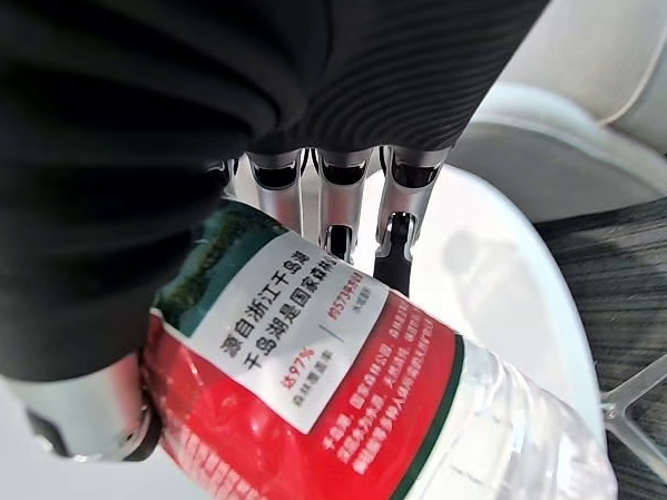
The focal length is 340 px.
Work out whether the point at (551,124) or the point at (354,358) is the more distant one.

the point at (551,124)

What's the camera depth reading for the point at (389,103)? (in inches)

approximately 2.8 inches

I'd like the distance from the camera to the point at (223,405). (in inches)

approximately 2.6 inches

Is the point at (629,185) nearer to the camera than the point at (378,355), or the other way round?

the point at (378,355)

What is the distance between the camera and the point at (398,78)? (in inches)

approximately 2.5 inches

Straight-line distance, the point at (398,78) to the point at (354,358)? (in inches)

approximately 2.2 inches

